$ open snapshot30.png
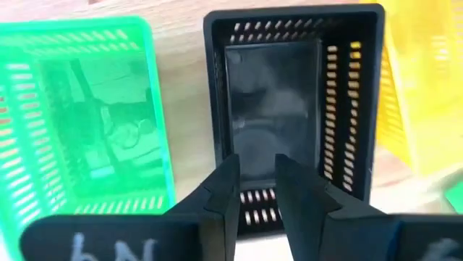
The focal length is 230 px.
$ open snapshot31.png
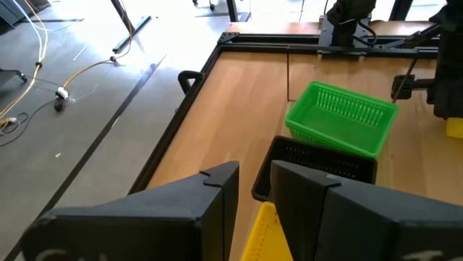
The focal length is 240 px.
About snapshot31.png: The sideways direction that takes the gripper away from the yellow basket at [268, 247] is left.
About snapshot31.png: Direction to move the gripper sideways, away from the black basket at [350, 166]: left.
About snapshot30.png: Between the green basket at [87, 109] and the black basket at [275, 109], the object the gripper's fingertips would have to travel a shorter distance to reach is the black basket.
